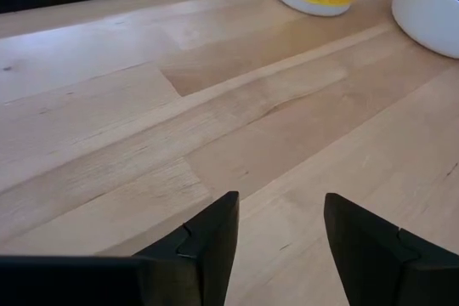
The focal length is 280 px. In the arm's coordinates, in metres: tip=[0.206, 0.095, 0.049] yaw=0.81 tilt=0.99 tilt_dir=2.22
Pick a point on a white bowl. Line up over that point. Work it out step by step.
White bowl: at (456, 30)
Where the gripper would land: (251, 246)
Gap right in the picture ≈ 0.209 m
Gap up in the picture ≈ 0.226 m
Picture right, in the arm's axes = (cos(yaw), sin(yaw)) = (cos(0.81), sin(0.81)) = (0.689, 0.724)
Picture up, in the arm's axes = (-sin(yaw), cos(yaw)) = (-0.724, 0.689)
Move = gap right × picture right + gap up × picture up = 0.209 × (0.689, 0.724) + 0.226 × (-0.724, 0.689) = (-0.020, 0.307) m
New position = tip + move = (0.206, 0.095) + (-0.020, 0.307) = (0.186, 0.402) m
Length of the move = √((-0.020)² + 0.307²) = 0.308 m
Lined up before the move (within 0.02 m)? 0.308 ≥ 0.02, so no
